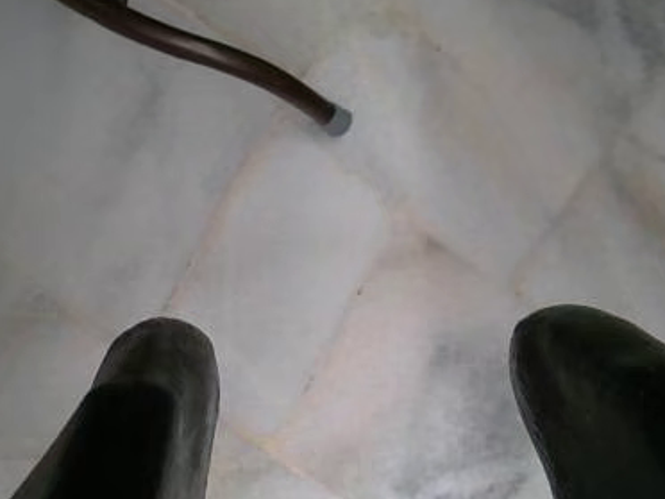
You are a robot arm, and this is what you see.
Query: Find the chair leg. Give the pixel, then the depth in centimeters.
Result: (170, 34), 54.7 centimetres
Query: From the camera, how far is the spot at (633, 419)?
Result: The spot at (633, 419) appears at a camera distance of 7.5 centimetres.
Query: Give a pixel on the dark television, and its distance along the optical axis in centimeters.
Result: No dark television in view, so I can't say.
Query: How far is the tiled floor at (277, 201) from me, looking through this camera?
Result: Relative to the camera, the tiled floor at (277, 201) sits at a depth of 67.9 centimetres.
